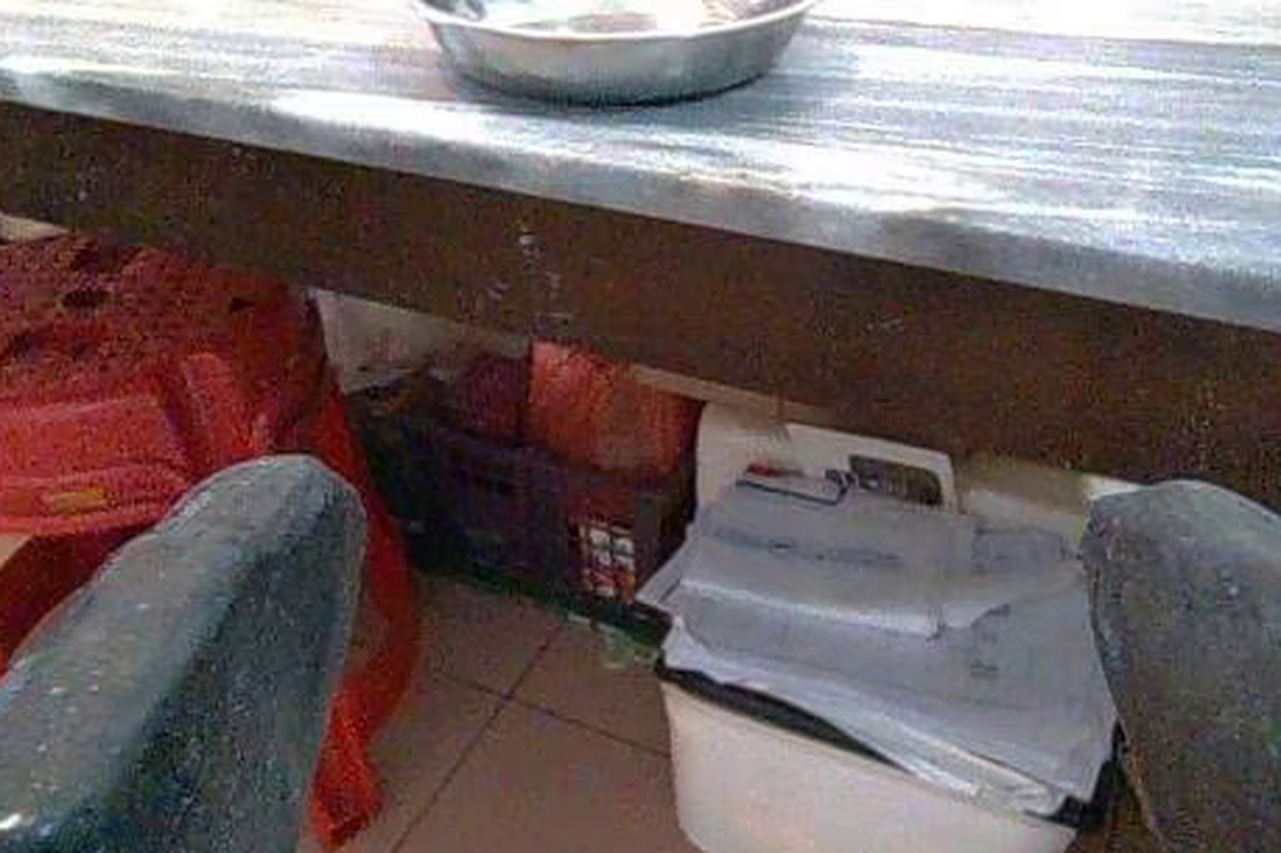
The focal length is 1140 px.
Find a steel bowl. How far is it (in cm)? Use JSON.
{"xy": [611, 12], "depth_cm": 46.1}
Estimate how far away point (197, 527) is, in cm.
8.0
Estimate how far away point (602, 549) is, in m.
1.160
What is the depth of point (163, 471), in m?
0.771
